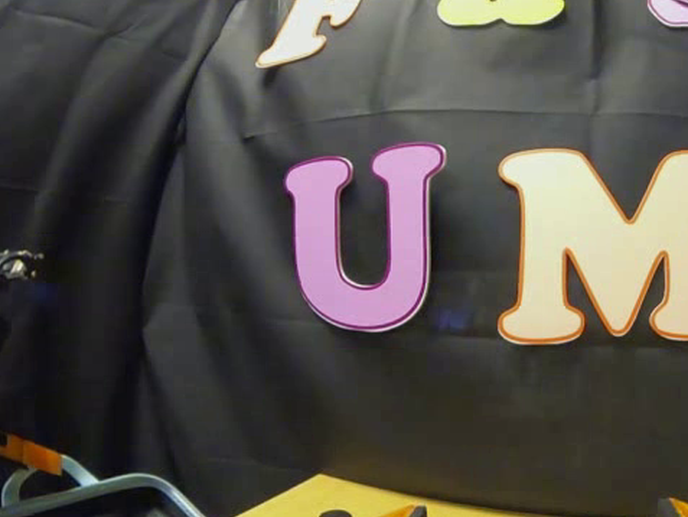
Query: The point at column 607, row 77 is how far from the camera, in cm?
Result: approximately 61 cm
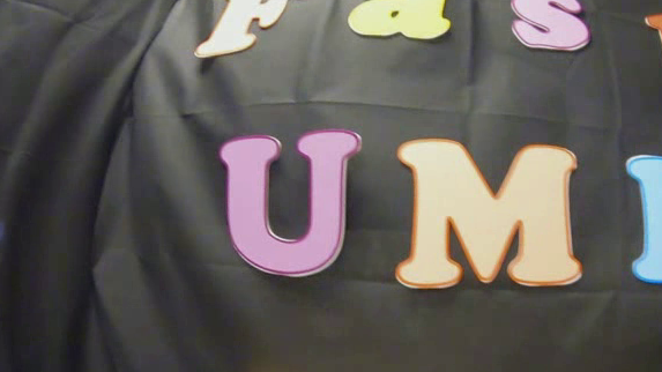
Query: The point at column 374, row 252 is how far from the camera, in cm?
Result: approximately 65 cm
